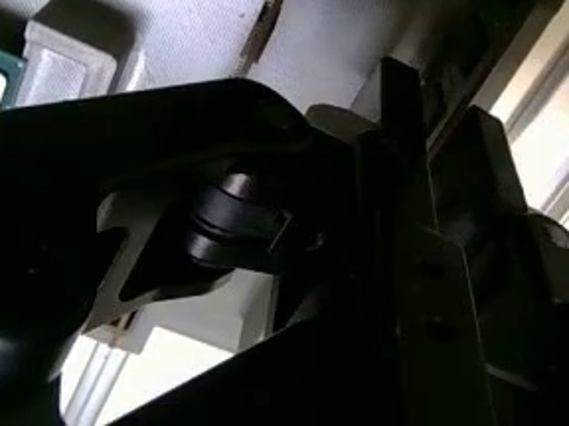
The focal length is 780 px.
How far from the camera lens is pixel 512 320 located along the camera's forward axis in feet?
0.331

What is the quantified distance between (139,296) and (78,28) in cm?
6.6

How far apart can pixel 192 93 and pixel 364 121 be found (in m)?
0.030

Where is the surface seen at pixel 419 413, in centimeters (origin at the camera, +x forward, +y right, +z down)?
(6.8, 1.2, 1.7)

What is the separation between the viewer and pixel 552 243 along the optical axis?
0.110m

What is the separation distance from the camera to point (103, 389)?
0.231 metres

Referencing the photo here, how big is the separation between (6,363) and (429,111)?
95 mm

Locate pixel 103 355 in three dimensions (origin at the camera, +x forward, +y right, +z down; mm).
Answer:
(222, -48, 38)

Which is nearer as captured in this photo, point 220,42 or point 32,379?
point 32,379

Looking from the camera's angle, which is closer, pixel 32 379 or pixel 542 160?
pixel 32 379

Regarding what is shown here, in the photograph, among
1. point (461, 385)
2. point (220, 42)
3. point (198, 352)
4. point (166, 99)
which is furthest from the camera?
point (198, 352)

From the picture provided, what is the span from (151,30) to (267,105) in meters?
0.057

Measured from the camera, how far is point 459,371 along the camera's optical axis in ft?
0.246

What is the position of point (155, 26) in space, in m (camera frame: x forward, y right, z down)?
(0.158, -0.025, -0.037)

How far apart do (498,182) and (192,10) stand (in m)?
0.072

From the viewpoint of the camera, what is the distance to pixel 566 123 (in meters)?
0.167

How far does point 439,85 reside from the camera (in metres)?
0.147

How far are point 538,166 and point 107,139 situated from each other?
112 mm

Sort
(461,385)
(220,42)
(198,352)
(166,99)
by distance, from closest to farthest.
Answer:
(461,385) → (166,99) → (220,42) → (198,352)

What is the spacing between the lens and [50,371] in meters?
0.075

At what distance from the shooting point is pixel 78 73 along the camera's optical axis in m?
0.155

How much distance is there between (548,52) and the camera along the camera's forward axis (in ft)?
0.515

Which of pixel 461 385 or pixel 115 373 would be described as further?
pixel 115 373
